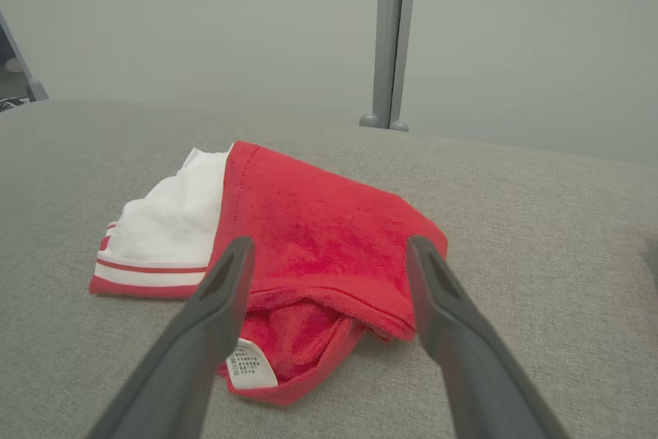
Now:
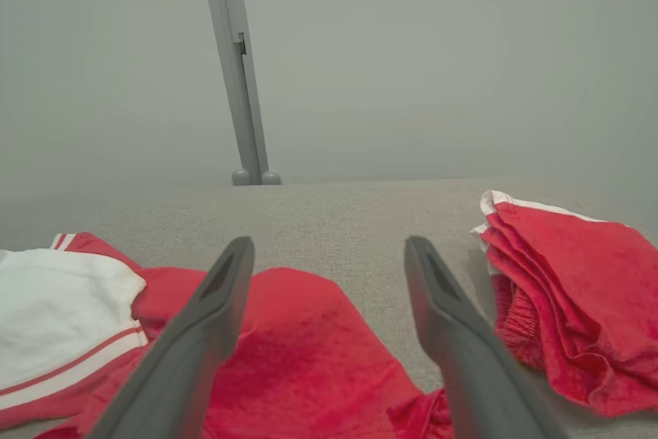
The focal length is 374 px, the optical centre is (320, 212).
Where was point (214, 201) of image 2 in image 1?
[365, 139]
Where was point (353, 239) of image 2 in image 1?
[514, 203]
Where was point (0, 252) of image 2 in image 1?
[194, 151]
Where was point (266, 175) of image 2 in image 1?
[396, 124]
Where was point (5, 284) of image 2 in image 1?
[205, 177]
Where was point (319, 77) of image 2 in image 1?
[480, 26]
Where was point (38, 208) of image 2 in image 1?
[203, 118]
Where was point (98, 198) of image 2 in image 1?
[254, 118]
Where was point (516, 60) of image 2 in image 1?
out of view
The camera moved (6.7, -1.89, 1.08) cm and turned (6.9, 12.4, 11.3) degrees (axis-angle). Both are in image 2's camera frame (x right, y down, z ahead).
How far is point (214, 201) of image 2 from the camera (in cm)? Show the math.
Same point in image 1: (365, 139)
Lens distortion: small
Without the rotation = (365, 139) rotated by (-6.9, -12.4, -11.3) degrees = (274, 185)
Disparity in x = 274 - 214 = 60 px
Pixels from centre = 274 - 320 = -46 px
Depth = (focal length * move right - pixels from centre * move ahead) / disparity = (374 * 6.7 - (-46) * 1.08) / 60 = (2505.8 - (-49.68)) / 60 = 2555.48 / 60 = 42.6 cm
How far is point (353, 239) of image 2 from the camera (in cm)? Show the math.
Same point in image 1: (514, 203)
Lens distortion: small
Without the rotation = (514, 203) rotated by (-6.9, -12.4, -11.3) degrees = (420, 220)
Disparity in x = 420 - 353 = 67 px
Pixels from centre = 420 - 320 = 100 px
Depth = (focal length * move right - pixels from centre * move ahead) / disparity = (374 * 6.7 - 100 * 1.08) / 67 = (2505.8 - 108) / 67 = 2397.8 / 67 = 35.8 cm
